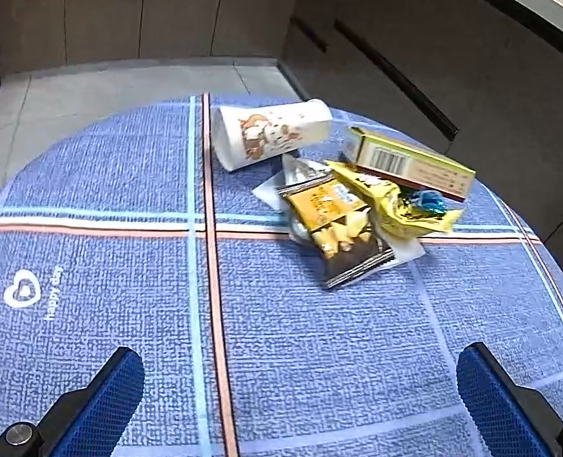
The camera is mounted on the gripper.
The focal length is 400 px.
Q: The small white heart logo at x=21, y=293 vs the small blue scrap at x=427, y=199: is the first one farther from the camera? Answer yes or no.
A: no
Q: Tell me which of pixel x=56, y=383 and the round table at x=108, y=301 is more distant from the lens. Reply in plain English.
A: Measured from the camera, the farther of pixel x=56, y=383 and the round table at x=108, y=301 is the round table at x=108, y=301.
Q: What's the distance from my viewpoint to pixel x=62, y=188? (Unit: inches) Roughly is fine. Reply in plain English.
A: Pixel x=62, y=188 sits 11 in from the camera.
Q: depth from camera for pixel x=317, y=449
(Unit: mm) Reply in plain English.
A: Pixel x=317, y=449 has a depth from the camera of 195 mm.
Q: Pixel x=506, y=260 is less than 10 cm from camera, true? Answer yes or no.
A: no
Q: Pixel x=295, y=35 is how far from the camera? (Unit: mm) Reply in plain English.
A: Along the camera's viewing axis, pixel x=295, y=35 is 1543 mm out.
